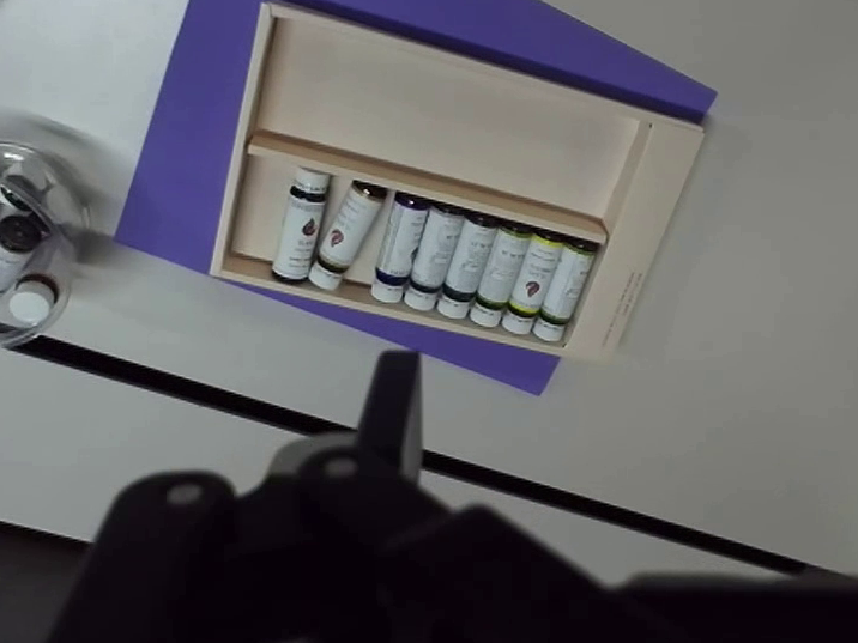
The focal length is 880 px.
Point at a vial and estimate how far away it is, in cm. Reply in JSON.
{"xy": [308, 186], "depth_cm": 56.3}
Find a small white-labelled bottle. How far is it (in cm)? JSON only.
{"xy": [565, 291], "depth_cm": 61.6}
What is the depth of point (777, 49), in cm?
58.3
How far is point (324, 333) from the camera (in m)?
0.636
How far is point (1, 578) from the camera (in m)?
0.662
